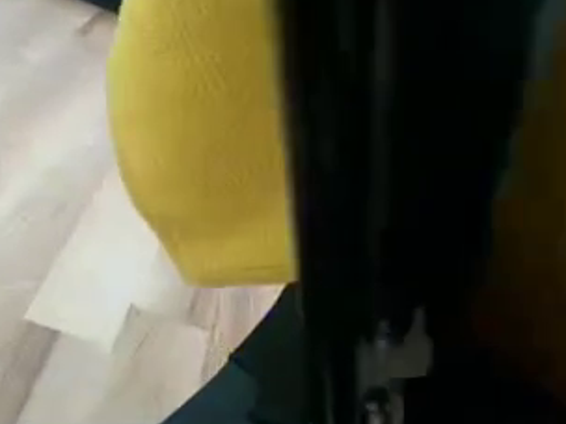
The camera sees point (x=138, y=268) at a depth of 33.9 cm.
The camera sees point (x=142, y=237) at a depth of 36.1 cm.
The camera sees point (x=159, y=395) at a depth of 28.1 cm.
The camera sees point (x=242, y=372) at a depth of 7.1 cm.
The camera sees point (x=215, y=292) at a depth of 34.8 cm.
